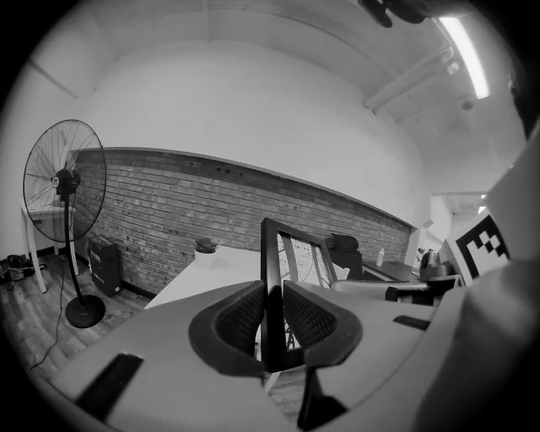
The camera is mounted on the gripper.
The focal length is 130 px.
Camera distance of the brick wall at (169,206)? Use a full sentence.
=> Measured from the camera, the brick wall at (169,206) is 92.6 cm away.
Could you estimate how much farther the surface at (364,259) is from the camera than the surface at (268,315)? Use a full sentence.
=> Relative to the camera, the surface at (364,259) is deeper than the surface at (268,315) by 129.9 cm.
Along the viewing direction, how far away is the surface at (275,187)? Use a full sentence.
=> Relative to the camera, the surface at (275,187) sits at a depth of 110.3 cm.
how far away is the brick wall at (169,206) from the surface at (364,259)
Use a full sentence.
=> Taking depth into account, the surface at (364,259) and the brick wall at (169,206) are 222.2 cm apart.
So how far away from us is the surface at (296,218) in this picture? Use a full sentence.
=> The surface at (296,218) sits 115.9 cm from the camera.
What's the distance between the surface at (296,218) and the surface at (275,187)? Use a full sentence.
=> Measured in 3D, the distance from the surface at (296,218) to the surface at (275,187) is 33.2 cm.
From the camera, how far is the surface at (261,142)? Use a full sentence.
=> The distance from the camera to the surface at (261,142) is 92.2 cm.
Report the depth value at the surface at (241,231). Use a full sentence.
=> From the lens, the surface at (241,231) is about 106.5 cm away.
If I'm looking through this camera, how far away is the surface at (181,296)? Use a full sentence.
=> The surface at (181,296) has a depth from the camera of 35.6 cm.
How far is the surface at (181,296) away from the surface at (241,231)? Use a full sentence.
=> Going straight from the surface at (181,296) to the surface at (241,231) covers 73.1 cm.
